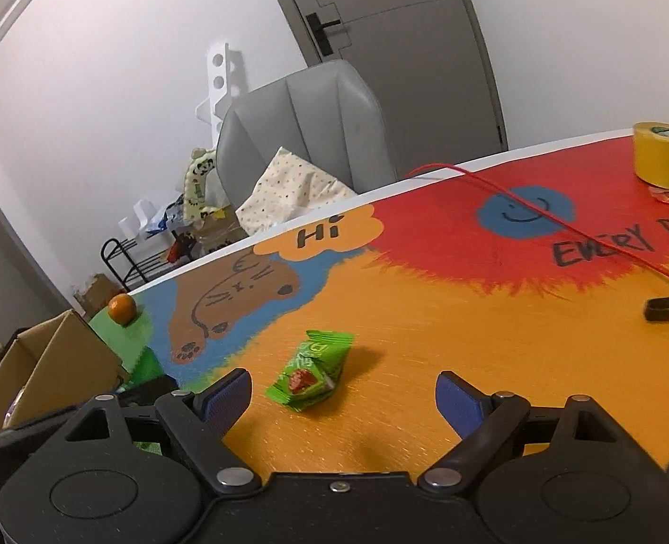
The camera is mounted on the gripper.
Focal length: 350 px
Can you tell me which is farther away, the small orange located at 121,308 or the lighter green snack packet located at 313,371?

small orange

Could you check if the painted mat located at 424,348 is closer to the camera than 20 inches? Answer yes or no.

Yes

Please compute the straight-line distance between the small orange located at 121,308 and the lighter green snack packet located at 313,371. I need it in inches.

13.5

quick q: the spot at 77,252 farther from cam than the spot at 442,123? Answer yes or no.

Yes

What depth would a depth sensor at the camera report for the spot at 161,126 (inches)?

66.1

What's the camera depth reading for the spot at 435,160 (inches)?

71.1

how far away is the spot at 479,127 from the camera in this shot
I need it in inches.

65.8

